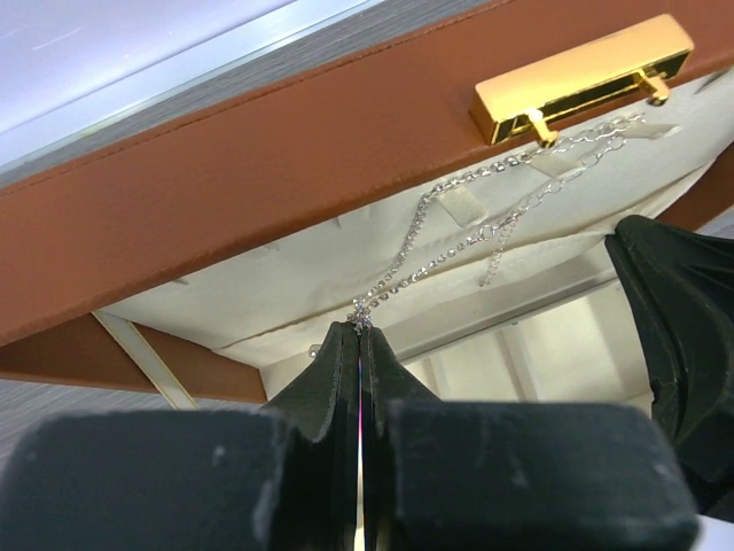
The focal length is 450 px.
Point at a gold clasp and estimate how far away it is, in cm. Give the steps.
Position in the image: (579, 75)
Edges: (480, 127), (694, 47)
Size in pixels = sqrt((694 - 480)^2 + (127 - 47)^2) = 228 px
Real size ≈ 3.3 cm
Distance = focal length * real size / size in pixels = 450 * 3.3 / 228 = 6.5 cm
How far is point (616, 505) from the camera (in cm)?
3.0
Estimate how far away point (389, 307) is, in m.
0.203
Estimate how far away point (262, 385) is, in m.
0.227
